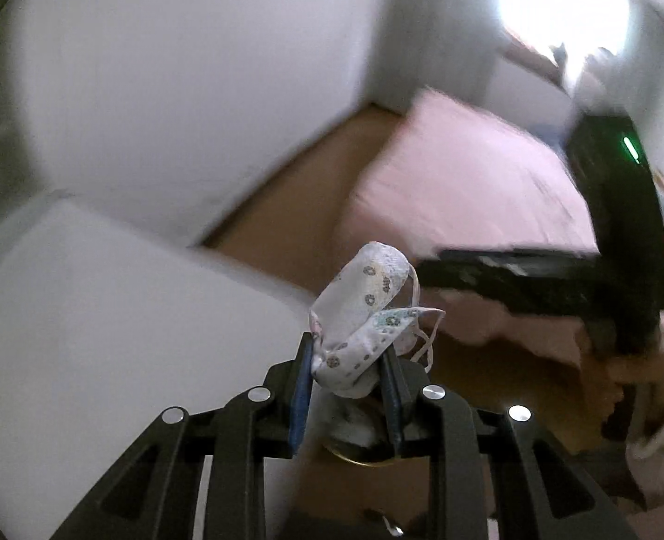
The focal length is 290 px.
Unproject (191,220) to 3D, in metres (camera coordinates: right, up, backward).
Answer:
(-0.462, 0.163, -0.848)

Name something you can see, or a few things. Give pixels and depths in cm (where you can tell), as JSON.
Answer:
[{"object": "pink bed cover", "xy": [458, 191], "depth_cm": 74.7}, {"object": "crumpled white patterned face mask", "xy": [365, 303], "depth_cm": 11.5}, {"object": "white desk", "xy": [108, 317]}]

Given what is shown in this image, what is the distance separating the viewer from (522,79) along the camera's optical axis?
63.85 inches

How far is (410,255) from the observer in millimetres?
578

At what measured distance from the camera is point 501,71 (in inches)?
65.51

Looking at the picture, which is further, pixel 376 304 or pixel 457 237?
pixel 457 237

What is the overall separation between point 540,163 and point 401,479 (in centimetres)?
164.1

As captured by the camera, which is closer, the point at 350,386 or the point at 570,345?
the point at 350,386

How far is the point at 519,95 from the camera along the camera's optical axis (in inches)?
67.82

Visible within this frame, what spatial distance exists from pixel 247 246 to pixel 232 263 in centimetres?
9.4

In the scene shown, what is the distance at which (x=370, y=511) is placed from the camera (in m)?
0.530

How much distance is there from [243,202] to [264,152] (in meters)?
0.231

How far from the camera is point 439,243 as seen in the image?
0.572 m

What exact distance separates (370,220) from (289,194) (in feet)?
2.537

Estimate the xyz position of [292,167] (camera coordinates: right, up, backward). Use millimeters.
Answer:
(-209, 538, -1430)

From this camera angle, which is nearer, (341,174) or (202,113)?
(202,113)

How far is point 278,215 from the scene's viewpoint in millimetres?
1168

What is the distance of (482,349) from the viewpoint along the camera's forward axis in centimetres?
88.1
